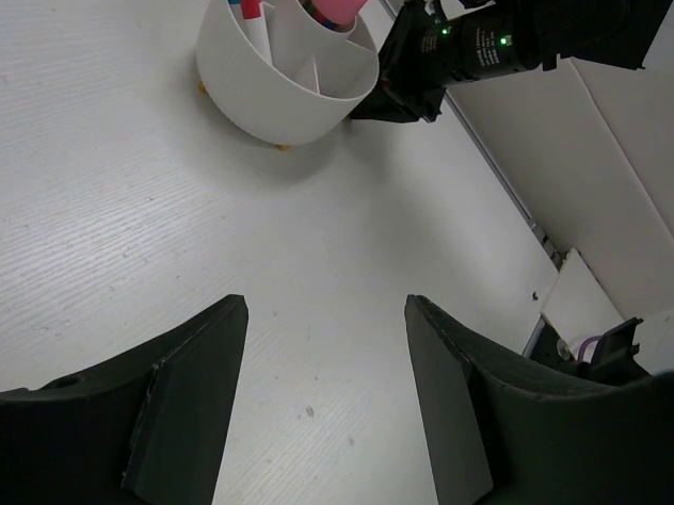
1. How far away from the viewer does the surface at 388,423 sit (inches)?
14.6
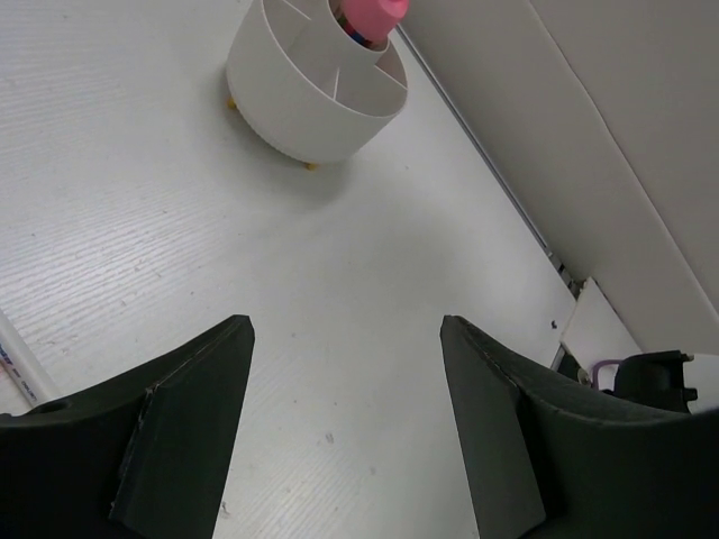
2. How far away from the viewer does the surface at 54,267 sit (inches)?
10.3
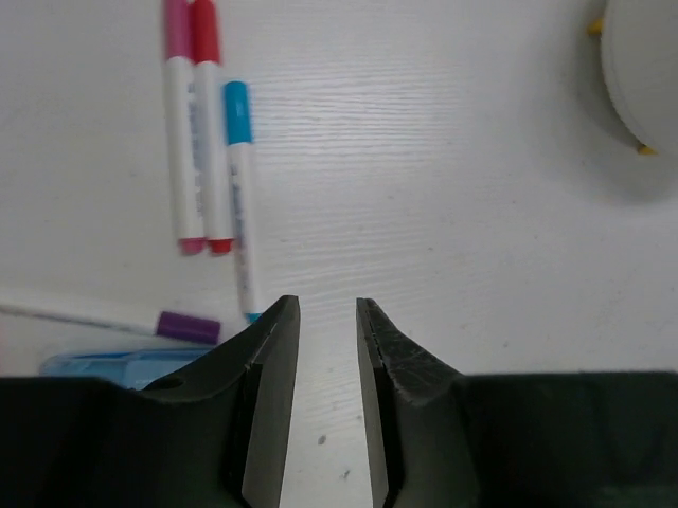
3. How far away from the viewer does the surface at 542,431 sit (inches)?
1.2
